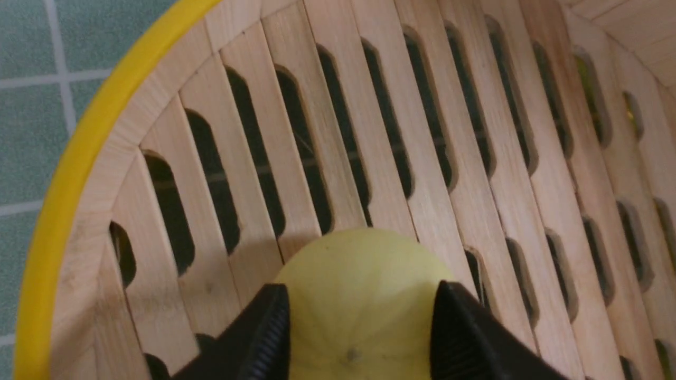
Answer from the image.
- Do you see a smooth yellow bun anywhere? Answer yes or no.
- Yes
